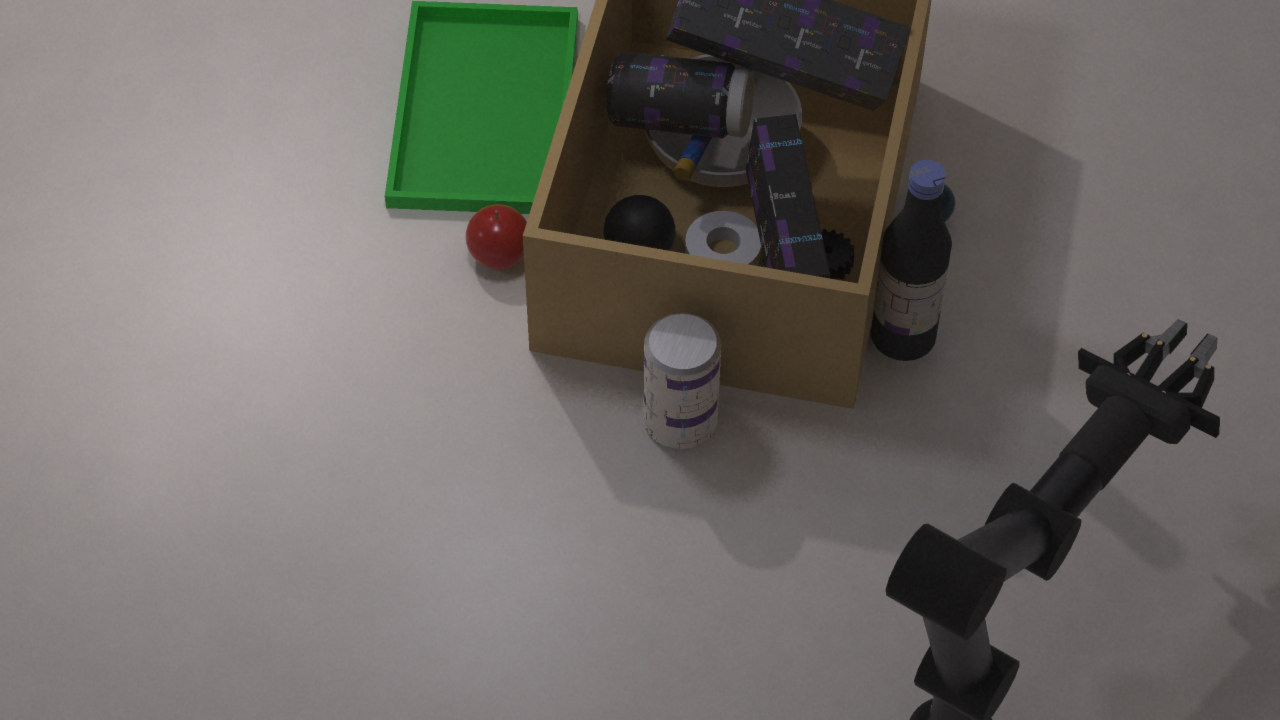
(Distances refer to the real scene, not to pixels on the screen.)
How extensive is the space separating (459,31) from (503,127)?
0.442 feet

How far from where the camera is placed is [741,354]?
222.1 centimetres

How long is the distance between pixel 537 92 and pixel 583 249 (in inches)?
14.32

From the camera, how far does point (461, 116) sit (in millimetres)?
2446

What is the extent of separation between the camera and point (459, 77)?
2.48m

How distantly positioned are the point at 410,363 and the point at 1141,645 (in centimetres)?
69.5

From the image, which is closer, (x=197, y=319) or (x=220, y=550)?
(x=220, y=550)

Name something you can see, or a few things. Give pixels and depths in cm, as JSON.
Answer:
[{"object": "can", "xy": [681, 380], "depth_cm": 213.4}]

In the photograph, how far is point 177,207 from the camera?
2.38m

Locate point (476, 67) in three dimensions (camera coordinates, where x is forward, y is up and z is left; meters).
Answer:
(2.483, 0.290, 0.162)

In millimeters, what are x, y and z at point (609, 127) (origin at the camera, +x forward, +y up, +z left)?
(2438, 226, 30)

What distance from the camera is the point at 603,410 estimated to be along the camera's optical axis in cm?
225.0

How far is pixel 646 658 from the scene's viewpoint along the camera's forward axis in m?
2.10

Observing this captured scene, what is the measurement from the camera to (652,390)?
216.7cm

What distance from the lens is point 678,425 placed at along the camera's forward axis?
219.0cm

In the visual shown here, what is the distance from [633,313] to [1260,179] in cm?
64.8

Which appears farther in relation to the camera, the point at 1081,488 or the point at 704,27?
the point at 704,27

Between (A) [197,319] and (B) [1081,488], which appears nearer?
(B) [1081,488]
